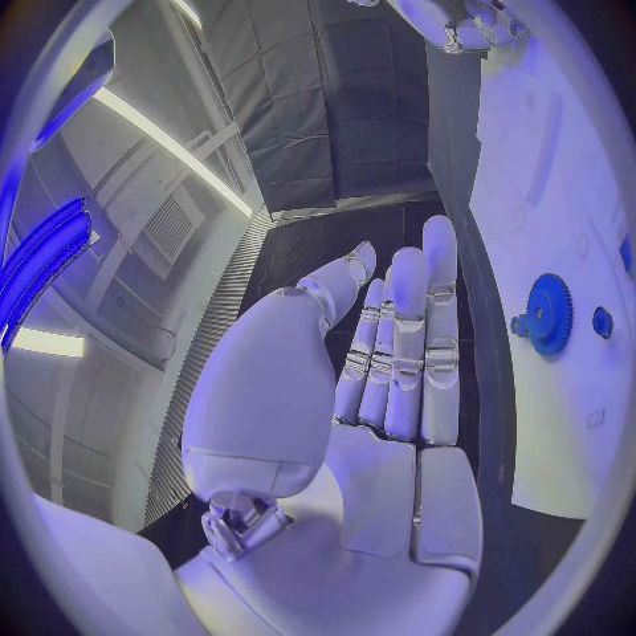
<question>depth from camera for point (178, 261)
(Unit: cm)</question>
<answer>147.6</answer>
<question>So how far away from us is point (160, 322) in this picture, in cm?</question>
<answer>132.8</answer>
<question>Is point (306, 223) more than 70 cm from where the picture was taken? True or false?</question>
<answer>true</answer>
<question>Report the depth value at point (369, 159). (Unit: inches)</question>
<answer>36.7</answer>
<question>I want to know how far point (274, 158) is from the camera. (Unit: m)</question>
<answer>1.003</answer>
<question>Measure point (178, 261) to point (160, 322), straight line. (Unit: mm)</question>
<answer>525</answer>
